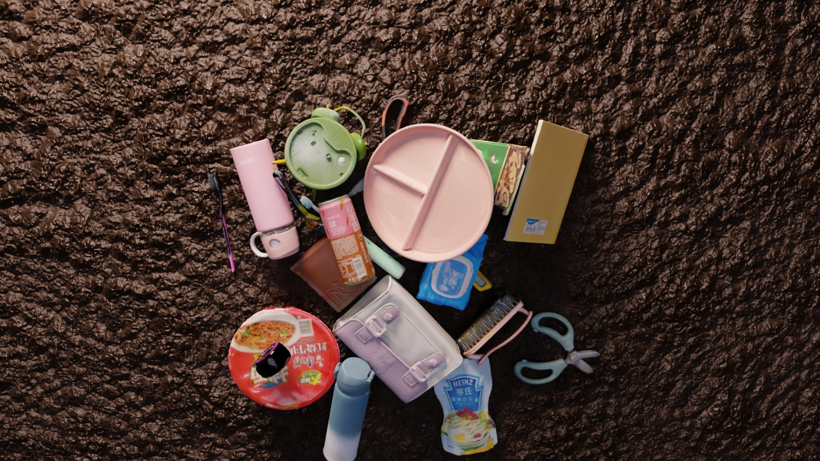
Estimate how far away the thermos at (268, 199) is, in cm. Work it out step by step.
Edge pixels: (253, 141), (277, 259)
Actual span across the view: about 20.3 cm
Span in pixels = sqrt((277 - 253)^2 + (259 - 141)^2) = 120 px
Focal length: about 590 px
Distance from the camera = focal length * actual span / span in pixels = 590 * 20.3 / 120 = 99.8 cm
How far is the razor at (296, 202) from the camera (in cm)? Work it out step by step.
Edge pixels: (273, 171), (322, 230)
Actual span across the view: about 12.8 cm
Span in pixels = sqrt((322 - 273)^2 + (230 - 171)^2) = 77 px
Distance from the camera = focal length * actual span / span in pixels = 590 * 12.8 / 77 = 98.1 cm
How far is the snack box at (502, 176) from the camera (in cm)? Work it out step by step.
Edge pixels: (503, 142), (503, 215)
Actual span across the view: about 12.3 cm
Span in pixels = 215 - 142 = 73 px
Distance from the camera = focal length * actual span / span in pixels = 590 * 12.3 / 73 = 99.4 cm
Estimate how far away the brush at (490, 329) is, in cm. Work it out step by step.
Edge pixels: (465, 357), (522, 301)
Actual span across the view: about 14.6 cm
Span in pixels = sqrt((522 - 465)^2 + (357 - 301)^2) = 80 px
Distance from the camera = focal length * actual span / span in pixels = 590 * 14.6 / 80 = 107.7 cm
